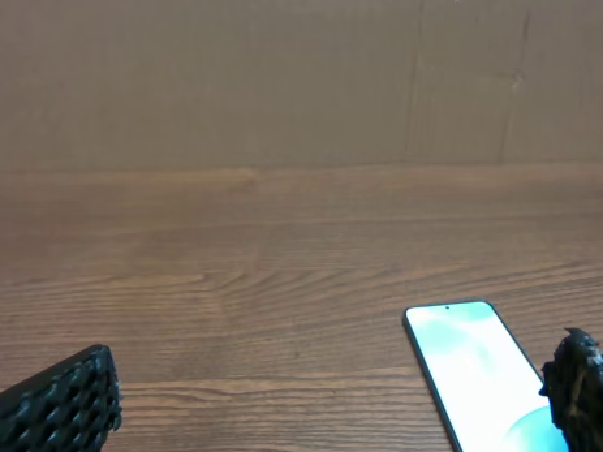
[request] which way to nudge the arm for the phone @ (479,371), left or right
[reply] Right
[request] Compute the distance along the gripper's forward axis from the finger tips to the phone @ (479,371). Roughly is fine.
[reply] 15cm
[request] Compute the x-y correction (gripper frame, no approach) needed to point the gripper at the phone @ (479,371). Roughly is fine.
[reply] Right: 11cm, then down: 15cm
